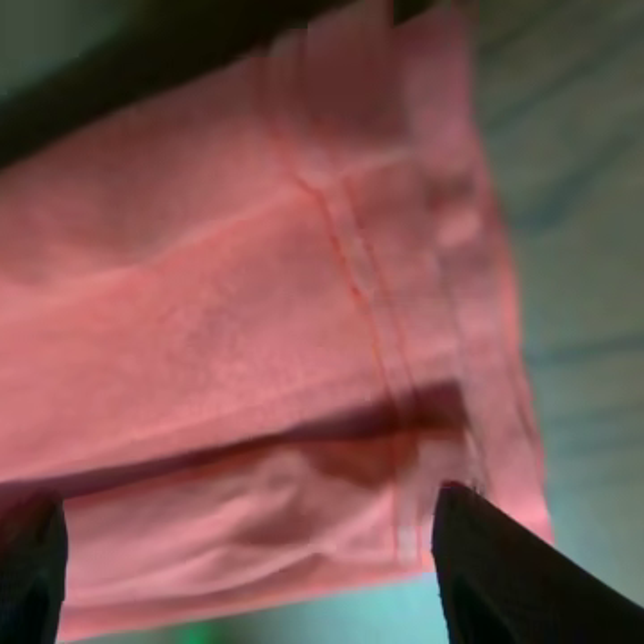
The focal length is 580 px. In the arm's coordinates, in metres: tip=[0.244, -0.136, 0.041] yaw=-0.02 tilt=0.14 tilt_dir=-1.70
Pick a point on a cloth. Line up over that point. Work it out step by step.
Cloth: at (181, 330)
Spot straight below the gripper: (249, 353)
Gap right in the image ≈ -0.016 m
Gap up in the image ≈ 0.006 m
Image right, in the arm's axes = (cos(yaw), sin(yaw)) = (cos(-0.02), sin(-0.02)) = (1.000, -0.020)
Image up, in the arm's axes = (-sin(yaw), cos(yaw)) = (0.020, 1.000)
Move = gap right × image right + gap up × image up = -0.016 × (1.000, -0.020) + 0.006 × (0.020, 1.000) = (-0.016, 0.006) m
Goal = tip + move = (0.244, -0.136) + (-0.016, 0.006) = (0.228, -0.130) m
Distance to move = √((-0.016)² + 0.006²) = 0.017 m
Lined up already (within 0.02 m)? 0.017 < 0.02, so yes
